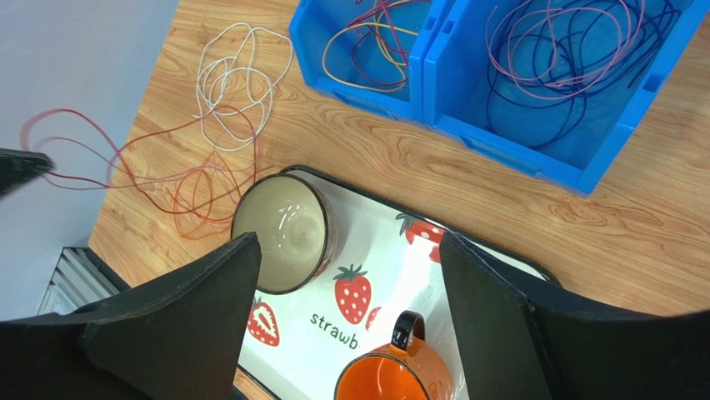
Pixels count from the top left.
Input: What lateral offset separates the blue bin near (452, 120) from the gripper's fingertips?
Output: right 3.7 inches
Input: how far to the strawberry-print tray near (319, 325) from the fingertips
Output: around 12.0 inches
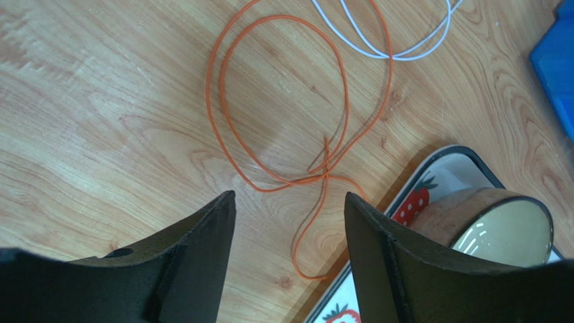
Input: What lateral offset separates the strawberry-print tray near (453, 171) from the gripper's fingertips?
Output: right 5.8 inches
